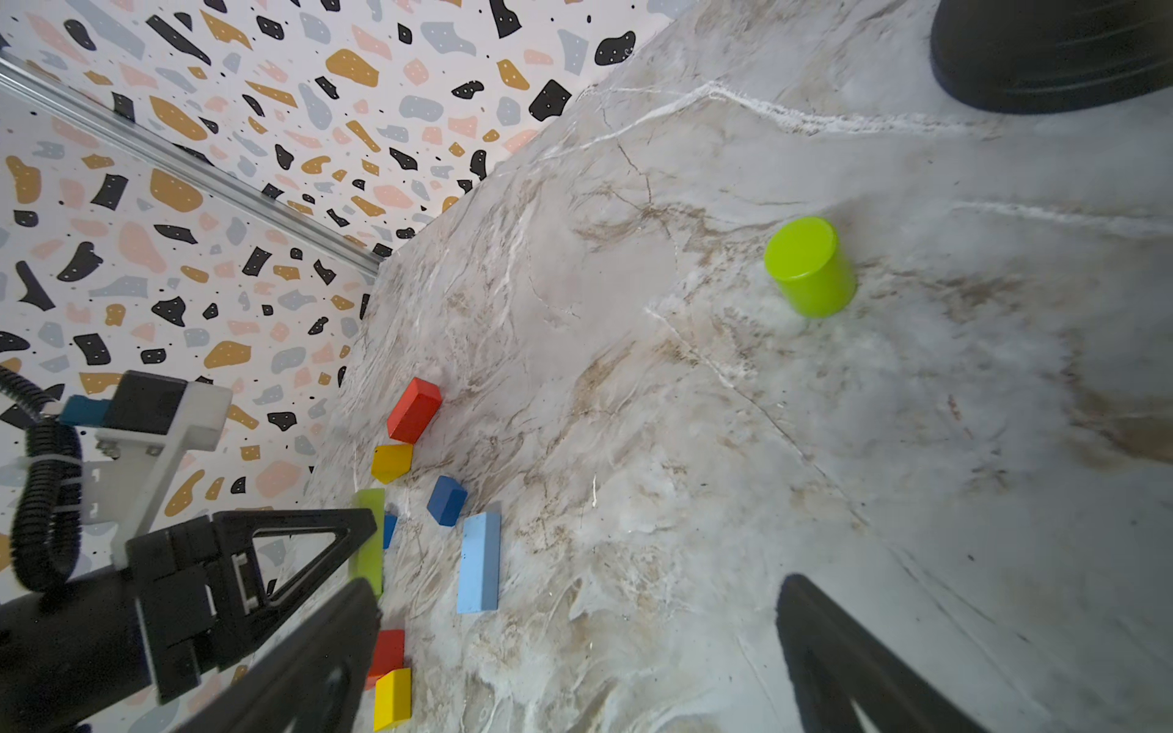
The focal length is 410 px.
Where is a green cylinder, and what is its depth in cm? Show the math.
Pixel: (808, 266)
Edge pixels: (788, 224), (833, 314)
Apparent size = sqrt((833 - 788)**2 + (314 - 224)**2) = 101 px
Physical size ~ 4.5 cm
Depth = focal length * physical size / apparent size = 410 * 4.5 / 101 = 18.3 cm
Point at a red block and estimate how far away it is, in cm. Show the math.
Pixel: (413, 413)
Edge pixels: (396, 439), (432, 383)
Apparent size = sqrt((432 - 396)**2 + (439 - 383)**2) = 67 px
Physical size ~ 6.7 cm
Depth = focal length * physical size / apparent size = 410 * 6.7 / 67 = 41.0 cm
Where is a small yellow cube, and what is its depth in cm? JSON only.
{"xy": [393, 688], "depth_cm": 30.9}
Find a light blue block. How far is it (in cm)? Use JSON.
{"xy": [482, 528], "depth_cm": 30.0}
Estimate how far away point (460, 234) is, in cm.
56.9
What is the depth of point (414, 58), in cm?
48.6
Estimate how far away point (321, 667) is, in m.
0.074
